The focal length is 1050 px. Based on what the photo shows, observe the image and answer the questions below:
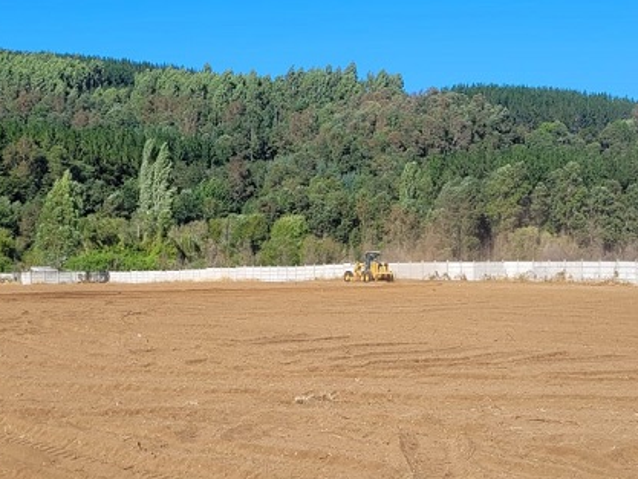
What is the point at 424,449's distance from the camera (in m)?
11.6

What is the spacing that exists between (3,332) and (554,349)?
15.3 m

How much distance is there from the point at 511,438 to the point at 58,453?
17.0ft

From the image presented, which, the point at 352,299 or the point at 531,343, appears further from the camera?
the point at 352,299

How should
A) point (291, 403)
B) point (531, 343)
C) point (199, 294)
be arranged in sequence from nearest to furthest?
1. point (291, 403)
2. point (531, 343)
3. point (199, 294)

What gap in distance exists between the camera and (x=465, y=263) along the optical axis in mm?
72041

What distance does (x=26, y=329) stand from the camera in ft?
97.4

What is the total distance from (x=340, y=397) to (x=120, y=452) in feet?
14.5

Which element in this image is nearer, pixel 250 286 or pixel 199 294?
pixel 199 294

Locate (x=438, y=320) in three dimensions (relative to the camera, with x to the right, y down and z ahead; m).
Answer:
(3.45, 2.35, 30.01)

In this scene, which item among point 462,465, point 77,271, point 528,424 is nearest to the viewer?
point 462,465

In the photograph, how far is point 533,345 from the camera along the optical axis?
22.1m

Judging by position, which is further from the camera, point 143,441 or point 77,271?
point 77,271

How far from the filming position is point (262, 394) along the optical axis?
16.0 meters

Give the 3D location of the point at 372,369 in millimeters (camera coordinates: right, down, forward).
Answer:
(973, 2351, 18812)

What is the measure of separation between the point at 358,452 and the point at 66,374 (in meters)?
9.05

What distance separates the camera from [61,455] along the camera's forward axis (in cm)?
1199

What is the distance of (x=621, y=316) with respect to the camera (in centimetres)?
3075

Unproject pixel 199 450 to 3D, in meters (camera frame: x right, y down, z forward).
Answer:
(-1.33, 2.38, 11.87)

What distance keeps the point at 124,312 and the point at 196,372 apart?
18.4m

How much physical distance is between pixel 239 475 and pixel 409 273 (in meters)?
65.6

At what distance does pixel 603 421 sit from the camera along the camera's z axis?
1276cm

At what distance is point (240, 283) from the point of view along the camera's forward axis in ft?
225
